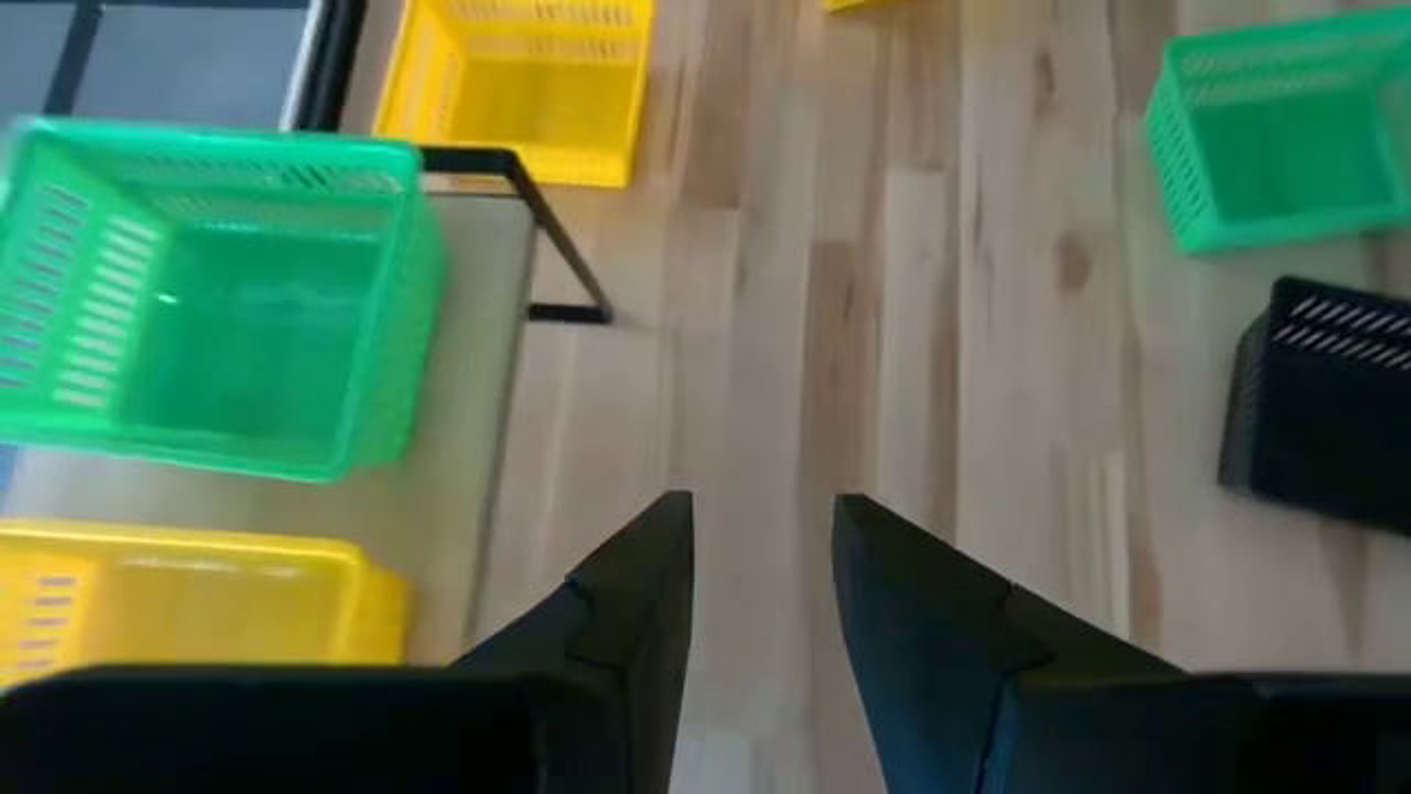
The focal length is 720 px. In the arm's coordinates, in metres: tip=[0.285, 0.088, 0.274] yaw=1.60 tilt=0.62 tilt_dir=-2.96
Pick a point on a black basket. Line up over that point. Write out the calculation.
Black basket: at (1315, 453)
Where the gripper would land: (789, 577)
Gap right in the picture ≈ 0.281 m
Gap up in the picture ≈ 0.063 m
Picture right, in the arm's axes = (cos(yaw), sin(yaw)) = (cos(1.60), sin(1.60)) = (-0.029, 1.000)
Picture up, in the arm's axes = (-sin(yaw), cos(yaw)) = (-1.000, -0.029)
Move = gap right * picture right + gap up * picture up = 0.281 * (-0.029, 1.000) + 0.063 * (-1.000, -0.029) = (-0.071, 0.279) m
Target = tip + move = (0.285, 0.088) + (-0.071, 0.279) = (0.214, 0.367) m
Distance to move = sqrt((-0.071)^2 + 0.279^2) = 0.288 m
Lined up before the move (within 0.02 m)? 0.288 >= 0.02, so no
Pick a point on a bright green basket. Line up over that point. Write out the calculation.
Bright green basket: at (223, 256)
Where the gripper would land: (789, 577)
Gap right in the picture ≈ -0.235 m
Gap up in the picture ≈ 0.130 m
Picture right, in the arm's axes = (cos(yaw), sin(yaw)) = (cos(1.60), sin(1.60)) = (-0.029, 1.000)
Picture up, in the arm's axes = (-sin(yaw), cos(yaw)) = (-1.000, -0.029)
Move = gap right * picture right + gap up * picture up = -0.235 * (-0.029, 1.000) + 0.130 * (-1.000, -0.029) = (-0.123, -0.239) m
Target = tip + move = (0.285, 0.088) + (-0.123, -0.239) = (0.162, -0.151) m
Distance to move = sqrt((-0.123)^2 + (-0.239)^2) = 0.269 m
Lined up before the move (within 0.02 m)? 0.269 >= 0.02, so no
